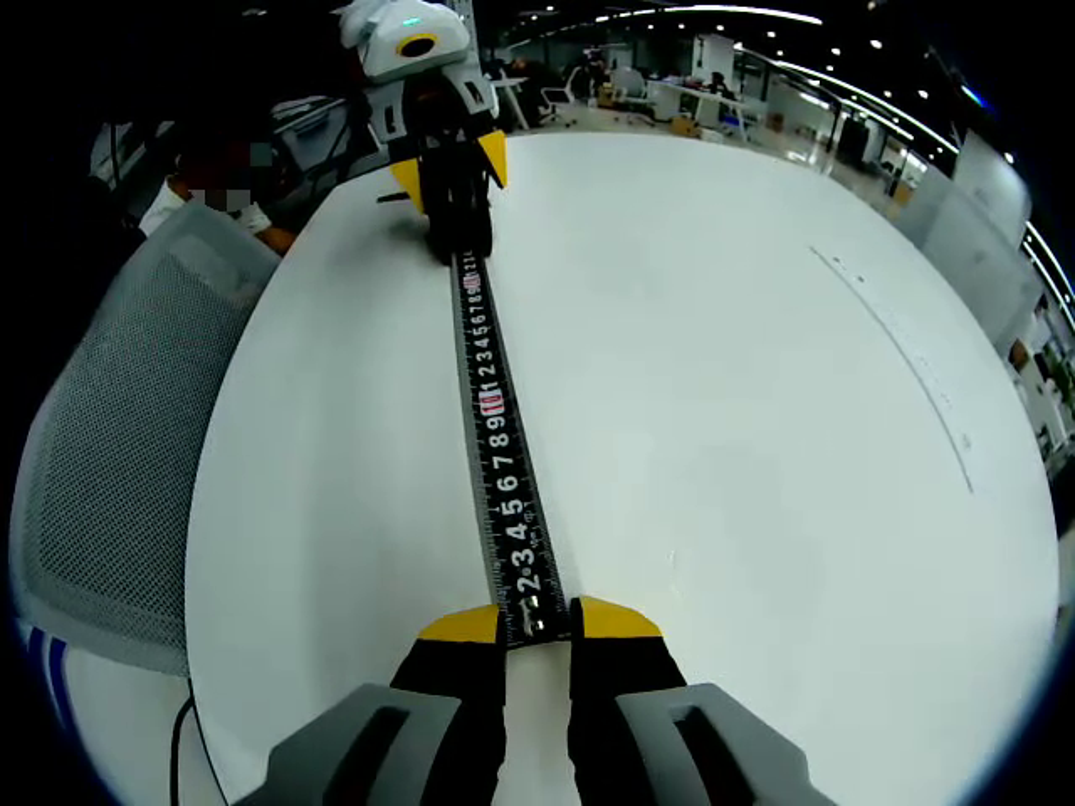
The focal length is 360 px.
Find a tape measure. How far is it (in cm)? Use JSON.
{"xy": [521, 563], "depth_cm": 12.1}
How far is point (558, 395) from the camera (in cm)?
17.3
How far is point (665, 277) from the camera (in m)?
0.219
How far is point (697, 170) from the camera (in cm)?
35.9
